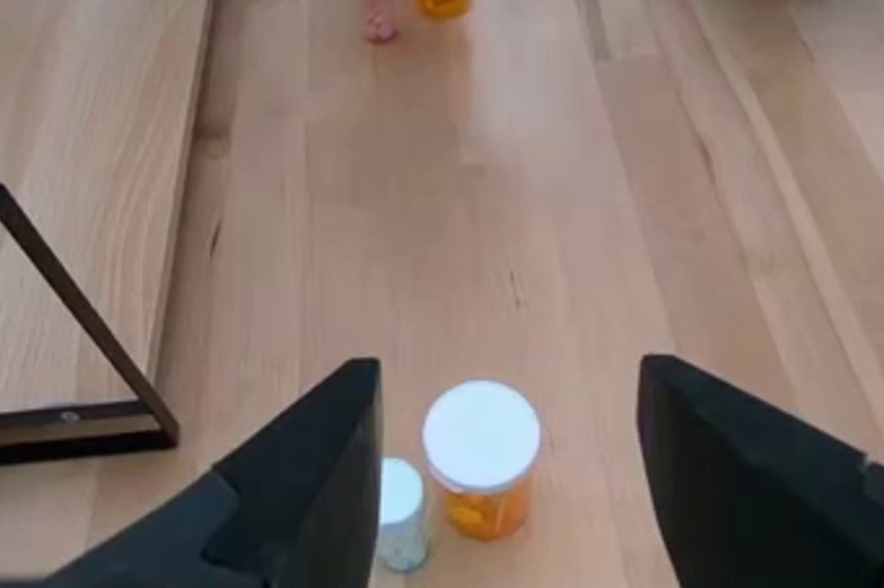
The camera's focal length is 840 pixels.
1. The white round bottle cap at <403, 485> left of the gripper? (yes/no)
Yes.
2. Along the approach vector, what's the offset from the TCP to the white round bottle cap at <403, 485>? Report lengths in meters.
About 0.170 meters.
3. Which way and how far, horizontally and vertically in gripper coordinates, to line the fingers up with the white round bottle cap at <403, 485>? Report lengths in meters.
Left: 0.026 meters, down: 0.139 meters.
